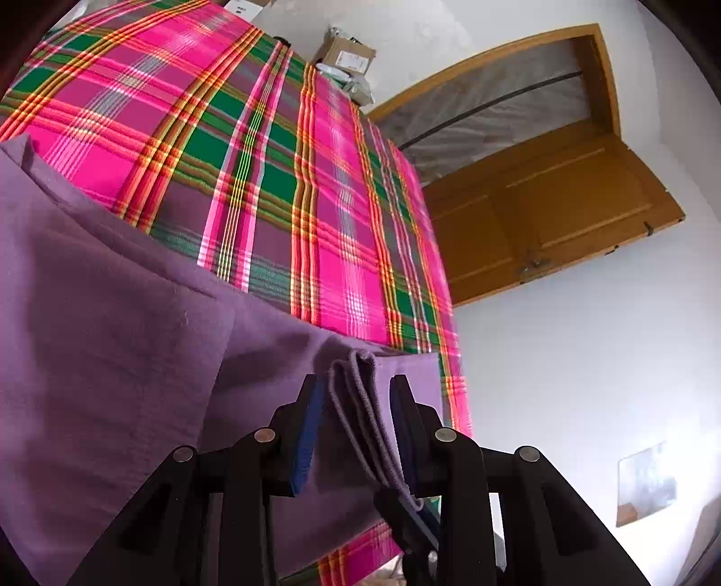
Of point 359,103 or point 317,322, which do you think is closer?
point 317,322

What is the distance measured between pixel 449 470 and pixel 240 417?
0.363ft

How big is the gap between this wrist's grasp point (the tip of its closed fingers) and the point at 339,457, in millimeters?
76

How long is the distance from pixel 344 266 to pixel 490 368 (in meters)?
1.356

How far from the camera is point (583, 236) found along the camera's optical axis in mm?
1023

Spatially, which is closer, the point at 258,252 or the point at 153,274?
the point at 153,274

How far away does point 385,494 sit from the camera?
13.1 centimetres

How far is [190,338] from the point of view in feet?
0.308

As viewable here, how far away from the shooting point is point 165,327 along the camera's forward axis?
0.288 ft

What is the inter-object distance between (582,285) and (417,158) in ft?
4.473

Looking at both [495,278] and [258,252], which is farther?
[495,278]

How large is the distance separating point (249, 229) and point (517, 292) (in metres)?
1.494

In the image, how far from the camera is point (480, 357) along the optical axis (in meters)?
1.424

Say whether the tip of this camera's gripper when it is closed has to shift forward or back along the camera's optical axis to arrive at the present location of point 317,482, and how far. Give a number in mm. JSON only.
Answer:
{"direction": "forward", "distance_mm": 22}

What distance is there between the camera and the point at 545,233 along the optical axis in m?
1.180

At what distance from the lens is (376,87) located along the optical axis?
1.043m

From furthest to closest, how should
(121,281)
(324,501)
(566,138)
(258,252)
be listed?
(566,138)
(258,252)
(324,501)
(121,281)

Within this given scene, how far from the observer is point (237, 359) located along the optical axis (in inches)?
5.50

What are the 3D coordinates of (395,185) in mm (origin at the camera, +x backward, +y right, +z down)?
(-489, 68, -237)

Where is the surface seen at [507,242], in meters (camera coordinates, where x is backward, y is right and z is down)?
(-1.323, 0.800, -0.366)

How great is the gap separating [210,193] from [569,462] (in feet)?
5.309

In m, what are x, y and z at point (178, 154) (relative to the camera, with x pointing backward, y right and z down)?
(-0.152, -0.135, -0.117)

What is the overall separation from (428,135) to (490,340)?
1362 millimetres

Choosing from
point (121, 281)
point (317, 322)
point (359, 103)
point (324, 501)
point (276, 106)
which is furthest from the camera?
point (359, 103)

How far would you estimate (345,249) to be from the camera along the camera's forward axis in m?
0.287

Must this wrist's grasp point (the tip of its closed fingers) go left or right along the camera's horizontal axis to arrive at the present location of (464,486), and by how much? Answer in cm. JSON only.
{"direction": "right", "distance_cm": 2.7}

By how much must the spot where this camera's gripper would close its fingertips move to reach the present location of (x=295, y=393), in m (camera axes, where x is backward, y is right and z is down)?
(-0.032, -0.039, 0.016)
